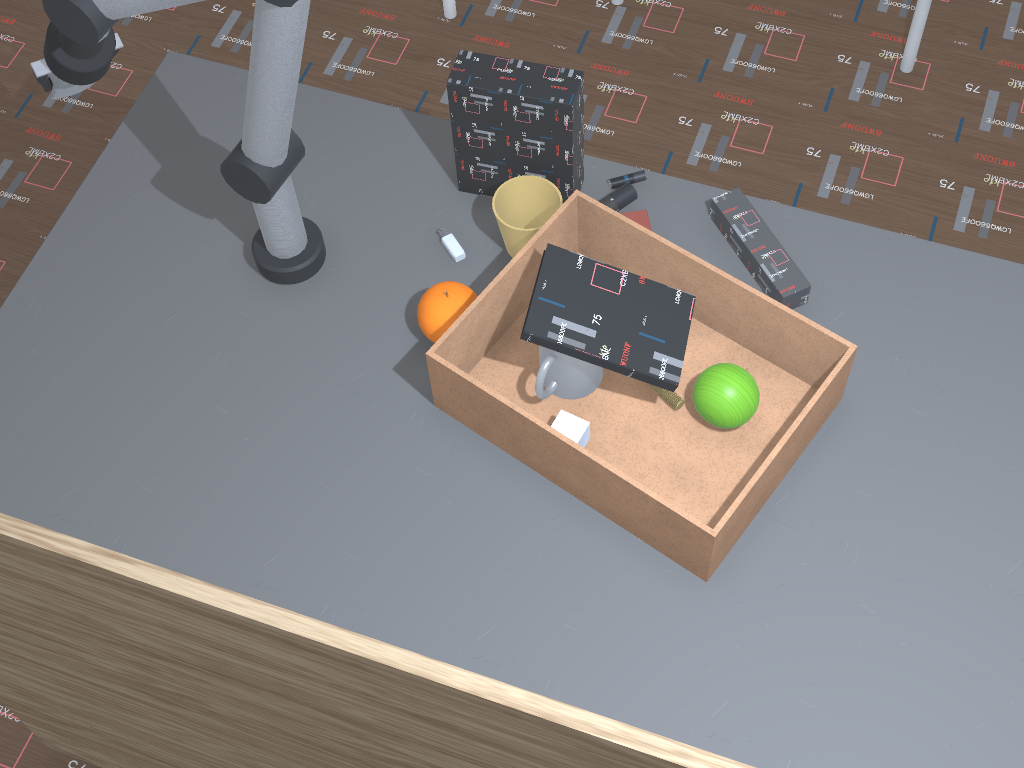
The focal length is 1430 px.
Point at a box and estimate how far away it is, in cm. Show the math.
Pixel: (515, 122)
Endpoints: (451, 122), (583, 131)
Span in pixels = √((583 - 451)² + (131 - 122)²) = 132 px
Physical span ≈ 16.8 cm
Depth = focal length · physical span / span in pixels = 1430 · 16.8 / 132 = 182.0 cm
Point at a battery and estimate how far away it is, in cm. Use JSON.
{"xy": [620, 197], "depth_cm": 189.9}
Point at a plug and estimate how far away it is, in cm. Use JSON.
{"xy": [451, 245], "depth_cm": 188.4}
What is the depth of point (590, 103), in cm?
308.7
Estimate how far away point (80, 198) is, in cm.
196.9
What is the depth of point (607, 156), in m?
3.008
